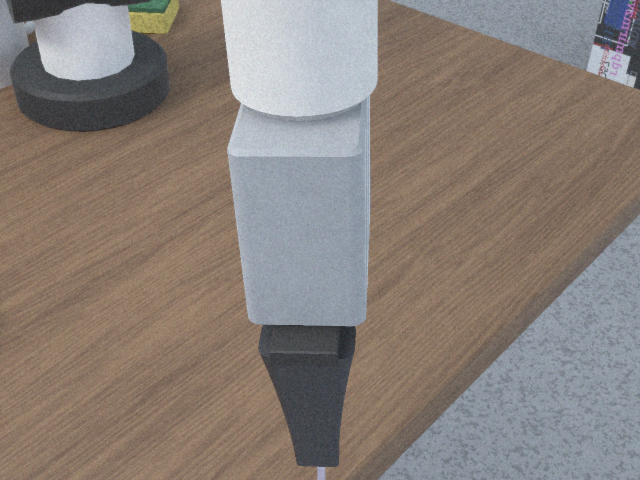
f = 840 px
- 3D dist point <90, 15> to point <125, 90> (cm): 6.4
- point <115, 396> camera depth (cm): 47.9
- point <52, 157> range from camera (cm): 66.6
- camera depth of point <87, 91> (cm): 67.7
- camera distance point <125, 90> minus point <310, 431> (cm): 40.6
